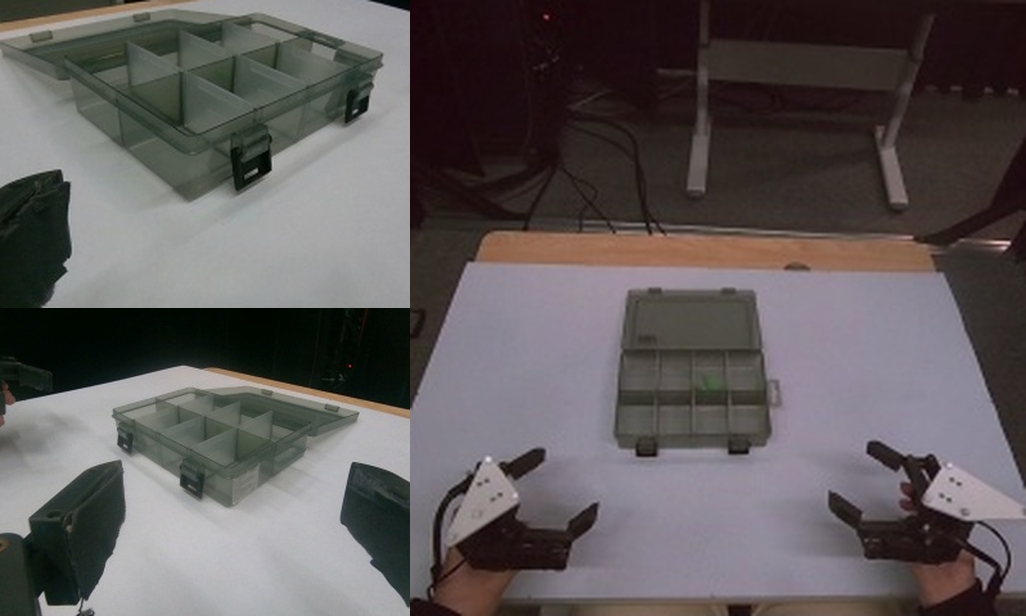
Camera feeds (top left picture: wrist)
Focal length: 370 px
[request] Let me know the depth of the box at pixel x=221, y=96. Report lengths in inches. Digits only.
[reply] 8.6
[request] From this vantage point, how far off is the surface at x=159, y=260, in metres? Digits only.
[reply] 0.165
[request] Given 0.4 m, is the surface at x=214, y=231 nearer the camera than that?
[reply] Yes.
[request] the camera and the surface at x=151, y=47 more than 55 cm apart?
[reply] No.
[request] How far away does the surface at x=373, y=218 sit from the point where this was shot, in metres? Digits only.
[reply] 0.194
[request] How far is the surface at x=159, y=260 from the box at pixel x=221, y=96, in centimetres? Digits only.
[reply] 10.1
